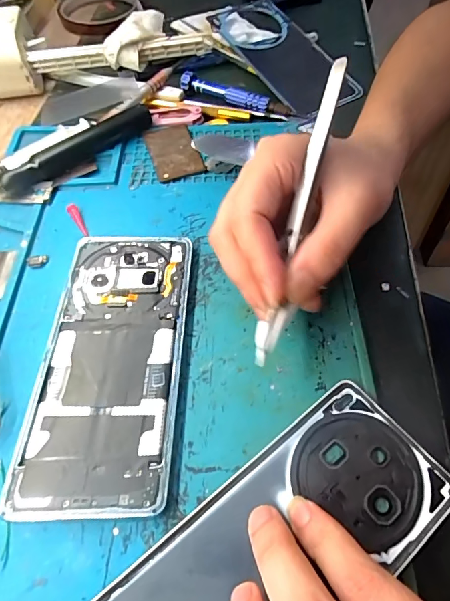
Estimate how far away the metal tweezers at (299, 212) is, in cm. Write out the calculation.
Opposite edges: (345, 56), (258, 367)
True size across the view: about 16.2 cm
Size in the image = sqrt((345 - 258)^2 + (367 - 56)^2) = 323 px
Focal length: about 410 px
Distance from the camera = focal length * true size / size in the image = 410 * 16.2 / 323 = 20.6 cm
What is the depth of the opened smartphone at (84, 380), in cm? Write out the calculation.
Opposite edges: (109, 236), (80, 519)
True size across the view: about 15.6 cm
Size in the image = sqrt((109 - 80)^2 + (519 - 236)^2) = 284 px
Distance from the camera = focal length * true size / size in the image = 410 * 15.6 / 284 = 22.5 cm
